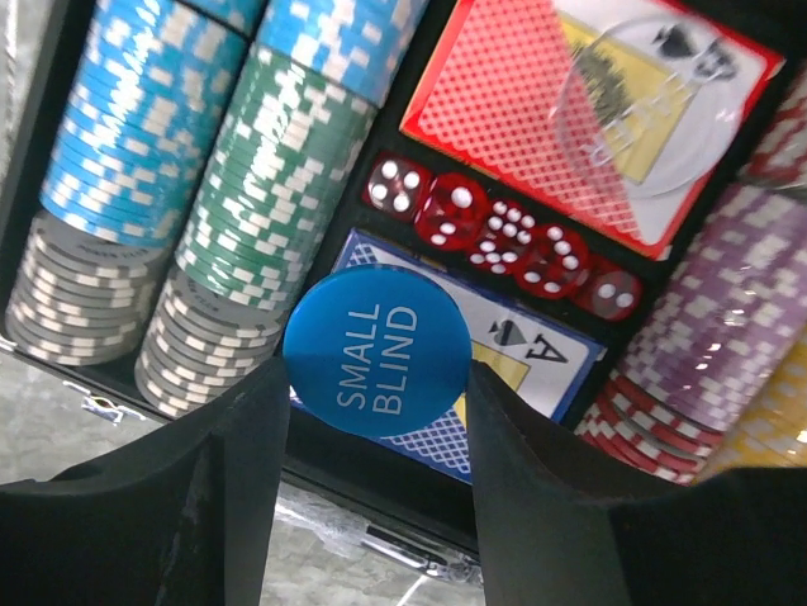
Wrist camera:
Teleop here, how wide is the small translucent red dice located at [452, 214] so I can set the jaws, in mm? A rough figure will do.
around 20 mm

Estimate depth: the small translucent red dice located at [452, 214]. (Unit: mm) A rough figure will do.
around 168 mm

The small translucent red dice located at [452, 214] from the blue button located at [378, 351], distance, in mm? A rough figure will do.
around 50 mm

